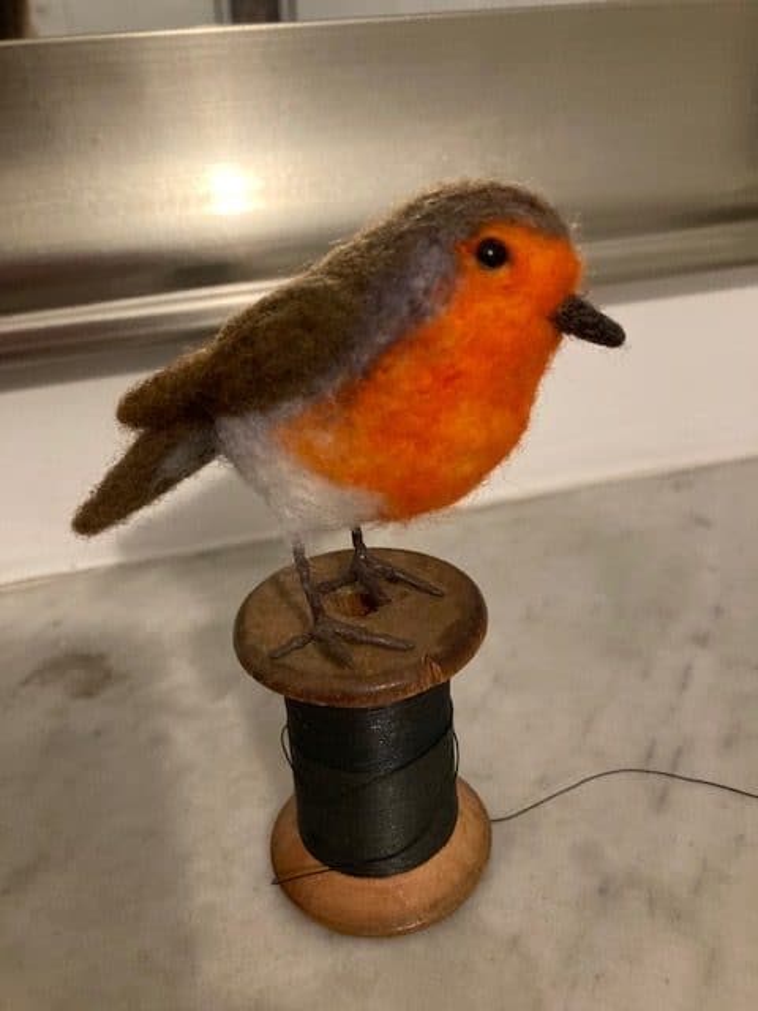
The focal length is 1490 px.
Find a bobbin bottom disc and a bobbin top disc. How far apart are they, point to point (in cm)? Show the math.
Bobbin bottom disc: at (392, 891), depth ~ 23.5 cm
Bobbin top disc: at (373, 665), depth ~ 21.5 cm
Difference in the image plane ~ 3.8 cm
Depth difference = 23.5 - 21.5 = 2.0 cm
Straight-line distance = sqrt(difference in the image plane**2 + depth difference**2) = sqrt(3.8**2 + 2.0**2) = 4.3 cm
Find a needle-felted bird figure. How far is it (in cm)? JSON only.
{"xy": [371, 381], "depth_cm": 19.1}
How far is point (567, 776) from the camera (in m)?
0.263
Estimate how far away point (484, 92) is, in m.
0.310
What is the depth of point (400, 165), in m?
0.309
